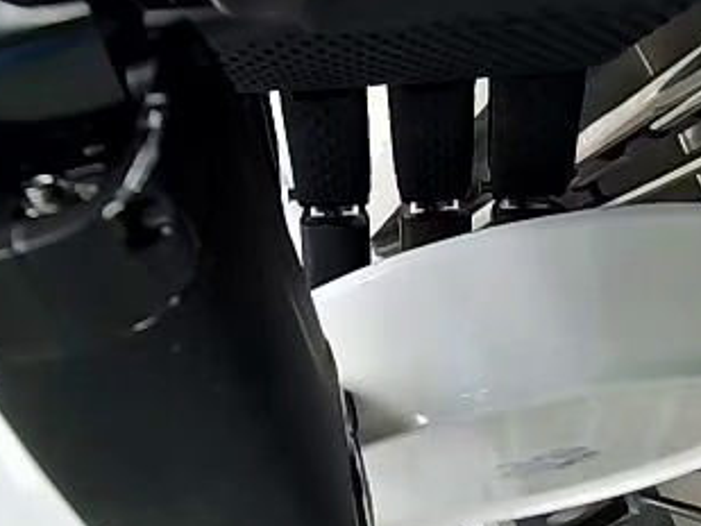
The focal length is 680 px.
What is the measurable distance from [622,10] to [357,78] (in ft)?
0.10

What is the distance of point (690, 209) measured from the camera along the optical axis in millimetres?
141

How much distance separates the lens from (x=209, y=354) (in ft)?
0.20

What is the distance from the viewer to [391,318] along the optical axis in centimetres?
14.2

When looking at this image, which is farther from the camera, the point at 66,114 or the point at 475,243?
the point at 475,243

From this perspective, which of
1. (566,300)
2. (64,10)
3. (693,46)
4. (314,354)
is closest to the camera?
(64,10)

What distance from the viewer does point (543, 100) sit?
0.447 feet

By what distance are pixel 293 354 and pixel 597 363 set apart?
8.7cm

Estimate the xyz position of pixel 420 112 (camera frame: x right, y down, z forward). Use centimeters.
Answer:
(1.4, -3.0, 14.0)

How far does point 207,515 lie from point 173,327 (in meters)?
0.03

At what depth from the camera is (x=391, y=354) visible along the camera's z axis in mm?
141

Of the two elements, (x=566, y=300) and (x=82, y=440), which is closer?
(x=82, y=440)

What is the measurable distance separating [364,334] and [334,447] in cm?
6.4

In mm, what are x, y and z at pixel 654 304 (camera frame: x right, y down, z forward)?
(61, 8, 137)

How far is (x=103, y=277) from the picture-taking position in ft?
0.17

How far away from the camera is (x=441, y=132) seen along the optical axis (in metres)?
0.14

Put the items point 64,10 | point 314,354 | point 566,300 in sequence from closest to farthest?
point 64,10
point 314,354
point 566,300

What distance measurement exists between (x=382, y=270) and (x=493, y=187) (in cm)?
3.4

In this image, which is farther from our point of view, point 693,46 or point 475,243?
point 693,46

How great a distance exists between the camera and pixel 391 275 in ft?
0.47

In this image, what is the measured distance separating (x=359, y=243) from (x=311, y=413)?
0.309 ft

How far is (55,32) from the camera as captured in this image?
0.165 ft

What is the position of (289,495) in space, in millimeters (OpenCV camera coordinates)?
(-7, 25, 73)
